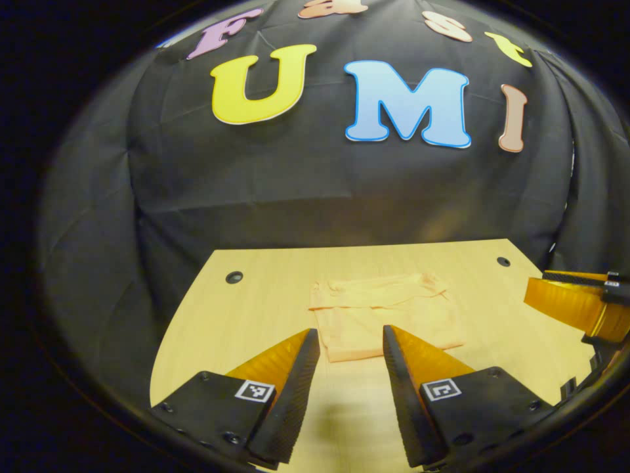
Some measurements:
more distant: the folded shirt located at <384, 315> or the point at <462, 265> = The point at <462, 265>.
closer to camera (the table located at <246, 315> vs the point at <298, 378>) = The point at <298, 378>.
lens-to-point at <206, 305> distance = 0.540 m.
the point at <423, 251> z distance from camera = 0.673 m.
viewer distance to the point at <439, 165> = 0.554 m.
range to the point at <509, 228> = 0.617 m.
